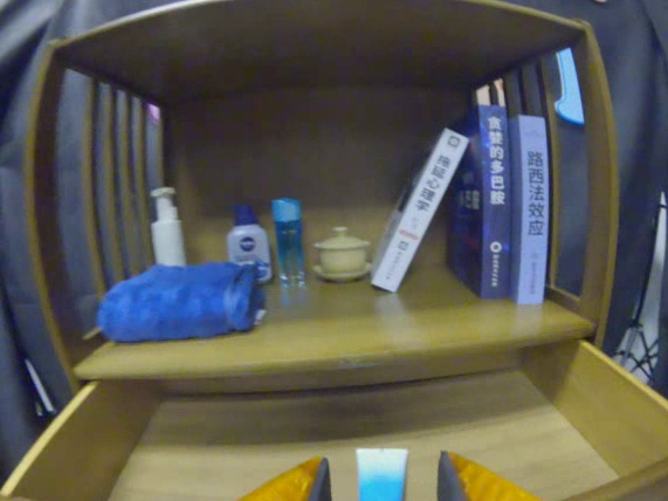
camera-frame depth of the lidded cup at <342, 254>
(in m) 0.547 meters.
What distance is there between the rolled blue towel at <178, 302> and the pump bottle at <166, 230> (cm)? 22.1 centimeters.
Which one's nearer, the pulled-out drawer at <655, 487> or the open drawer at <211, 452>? The pulled-out drawer.
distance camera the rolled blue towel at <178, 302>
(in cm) 36.3 centimeters.
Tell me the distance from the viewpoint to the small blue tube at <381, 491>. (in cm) 25.4 centimeters.
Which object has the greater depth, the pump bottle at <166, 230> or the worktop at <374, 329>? The pump bottle.
